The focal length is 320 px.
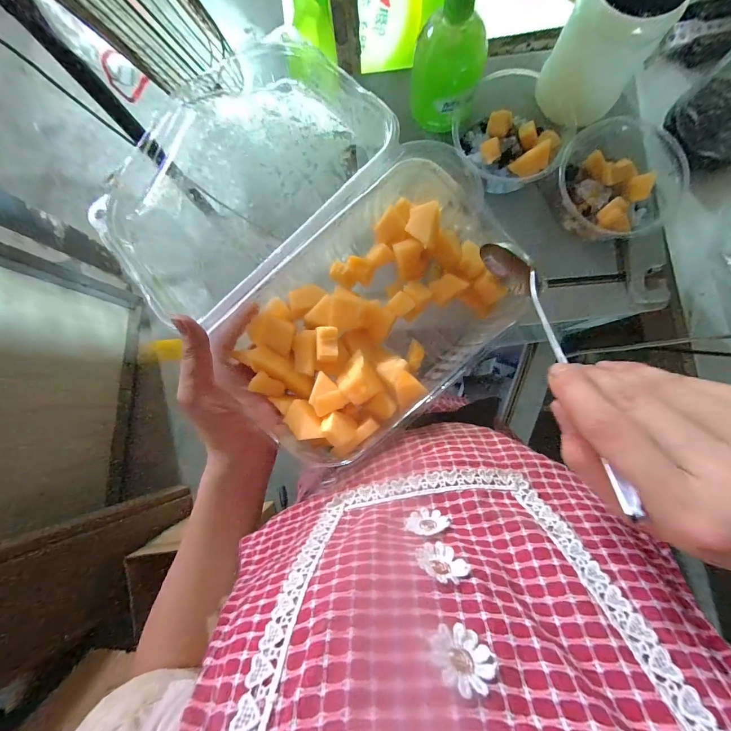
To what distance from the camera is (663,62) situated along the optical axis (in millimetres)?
514

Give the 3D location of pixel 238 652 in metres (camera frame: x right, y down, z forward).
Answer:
(-0.059, 0.134, 0.151)

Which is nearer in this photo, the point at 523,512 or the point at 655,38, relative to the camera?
the point at 523,512

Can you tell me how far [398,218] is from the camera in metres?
0.30

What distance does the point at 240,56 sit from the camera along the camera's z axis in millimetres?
305

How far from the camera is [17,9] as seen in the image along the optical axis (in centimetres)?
46.9

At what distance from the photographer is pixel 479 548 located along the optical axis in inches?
7.72

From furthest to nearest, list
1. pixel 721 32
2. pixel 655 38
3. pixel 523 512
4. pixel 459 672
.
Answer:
1. pixel 721 32
2. pixel 655 38
3. pixel 523 512
4. pixel 459 672

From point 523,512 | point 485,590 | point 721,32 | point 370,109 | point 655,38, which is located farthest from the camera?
point 721,32

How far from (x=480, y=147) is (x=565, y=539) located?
425 millimetres

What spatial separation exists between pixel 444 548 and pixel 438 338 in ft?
0.64

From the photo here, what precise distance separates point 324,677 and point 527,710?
3.19 inches

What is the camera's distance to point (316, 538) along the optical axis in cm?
20.8

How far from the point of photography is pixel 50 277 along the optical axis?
95.9 cm

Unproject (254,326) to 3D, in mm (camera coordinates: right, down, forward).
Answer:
(-101, -35, 294)

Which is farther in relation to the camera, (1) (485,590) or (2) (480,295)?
(2) (480,295)

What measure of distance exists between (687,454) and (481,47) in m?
0.45

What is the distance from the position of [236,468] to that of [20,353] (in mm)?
1152

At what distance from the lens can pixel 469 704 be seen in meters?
0.13

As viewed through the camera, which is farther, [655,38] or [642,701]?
[655,38]

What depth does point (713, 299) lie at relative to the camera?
0.48m

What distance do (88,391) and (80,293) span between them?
0.36 metres

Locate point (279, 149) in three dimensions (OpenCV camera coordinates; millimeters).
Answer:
(-78, -195, 290)
